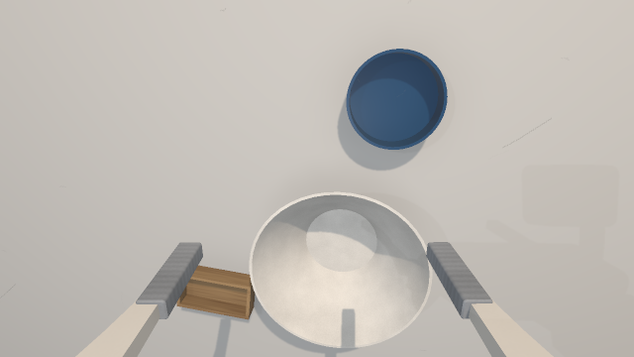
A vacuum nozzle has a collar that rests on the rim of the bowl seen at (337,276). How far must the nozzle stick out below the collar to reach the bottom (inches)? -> About 2 inches
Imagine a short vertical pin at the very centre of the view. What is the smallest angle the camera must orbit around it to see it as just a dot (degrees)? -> About 20°
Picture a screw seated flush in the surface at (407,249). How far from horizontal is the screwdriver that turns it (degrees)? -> About 33°
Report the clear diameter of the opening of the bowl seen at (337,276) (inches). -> About 5 inches
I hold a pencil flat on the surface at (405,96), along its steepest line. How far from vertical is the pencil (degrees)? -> About 90°
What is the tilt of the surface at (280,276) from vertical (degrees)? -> About 34°
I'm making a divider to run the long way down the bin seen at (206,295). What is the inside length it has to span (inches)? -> About 3 inches
